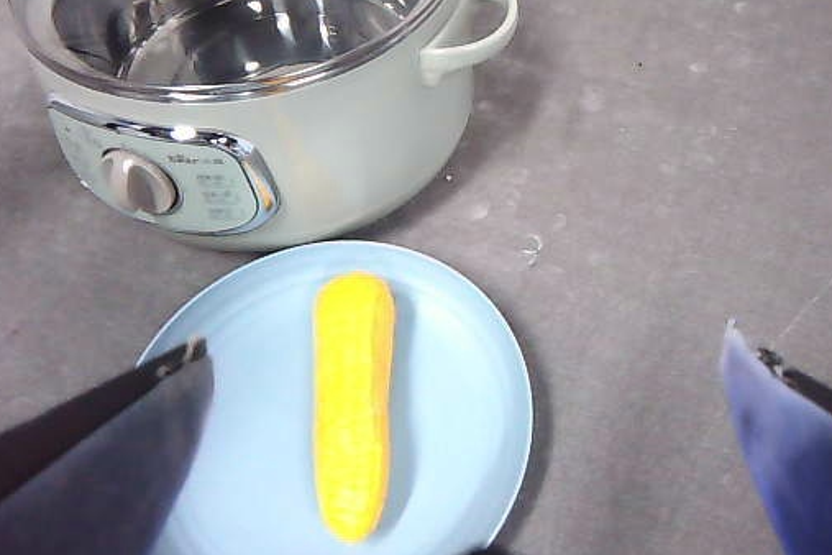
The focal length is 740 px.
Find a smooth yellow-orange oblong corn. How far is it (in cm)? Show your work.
Location: (353, 406)
Endpoints: (354, 273), (354, 542)
Apparent size = 542 - 273 = 269 px
Actual size ~ 12.9 cm
Distance = focal length * actual size / apparent size = 740 * 12.9 / 269 = 35.5 cm
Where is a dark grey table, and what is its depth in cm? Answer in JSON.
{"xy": [722, 120], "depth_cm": 50.0}
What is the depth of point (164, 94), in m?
0.33
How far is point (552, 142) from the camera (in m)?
0.49
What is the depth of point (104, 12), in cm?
42.4
